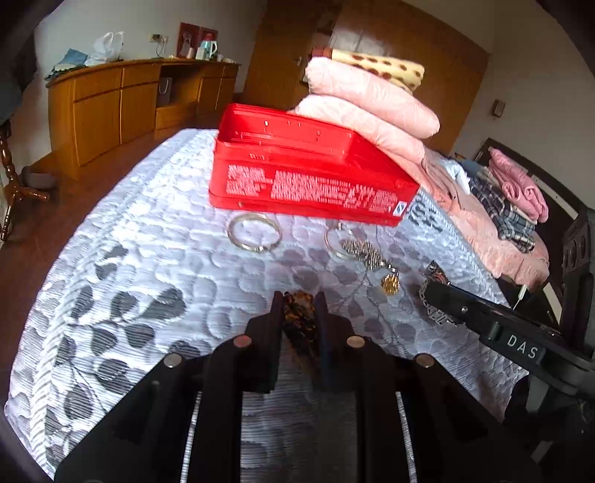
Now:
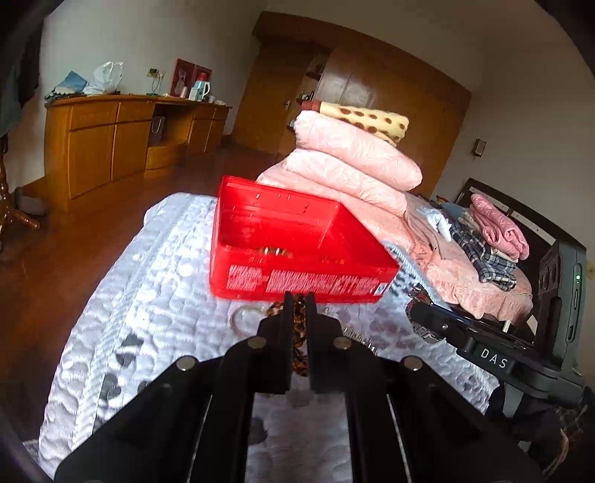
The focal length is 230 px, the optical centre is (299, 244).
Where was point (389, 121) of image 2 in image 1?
[404, 68]
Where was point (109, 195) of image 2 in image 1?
[119, 158]
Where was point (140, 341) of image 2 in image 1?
[125, 251]
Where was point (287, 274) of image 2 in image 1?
[293, 177]
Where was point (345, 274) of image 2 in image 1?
[359, 182]
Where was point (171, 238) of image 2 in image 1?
[172, 161]
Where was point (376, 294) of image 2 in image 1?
[395, 214]
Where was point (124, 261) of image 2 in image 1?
[122, 184]
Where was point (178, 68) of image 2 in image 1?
[182, 32]
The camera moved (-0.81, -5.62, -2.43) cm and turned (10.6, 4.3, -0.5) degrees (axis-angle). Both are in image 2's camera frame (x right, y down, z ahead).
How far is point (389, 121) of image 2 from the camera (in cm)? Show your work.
In image 1: (404, 68)
Lens distortion: too large to triangulate
Estimated depth ≈ 92.3 cm
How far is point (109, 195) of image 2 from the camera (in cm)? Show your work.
In image 1: (119, 158)
Lens distortion: too large to triangulate
Estimated depth ≈ 112.8 cm
